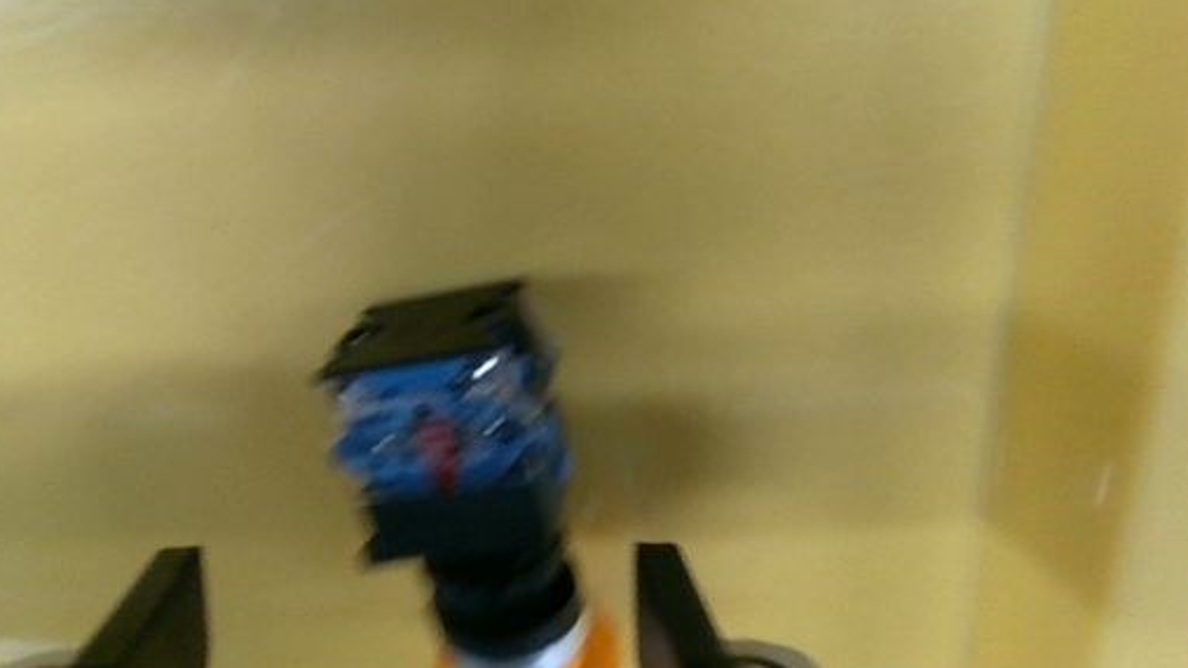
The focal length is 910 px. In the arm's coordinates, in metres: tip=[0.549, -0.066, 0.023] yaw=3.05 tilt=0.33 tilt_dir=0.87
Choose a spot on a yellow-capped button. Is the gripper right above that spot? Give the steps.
Yellow-capped button: pixel (453, 486)
Spot straight below the gripper: (419, 572)
Gap right in the image ≈ 0.007 m
Gap up in the image ≈ 0.023 m
Image right, in the arm's axes = (cos(yaw), sin(yaw)) = (cos(3.05), sin(3.05)) = (-0.996, 0.091)
Image up, in the arm's axes = (-sin(yaw), cos(yaw)) = (-0.091, -0.996)
Move = gap right * image right + gap up * image up = 0.007 * (-0.996, 0.091) + 0.023 * (-0.091, -0.996) = (-0.009, -0.022) m
New position = tip + move = (0.549, -0.066) + (-0.009, -0.022) = (0.540, -0.088) m
Distance to move = sqrt((-0.009)^2 + (-0.022)^2) = 0.024 m
Lined up (within 0.02 m)? 0.024 >= 0.02, so no
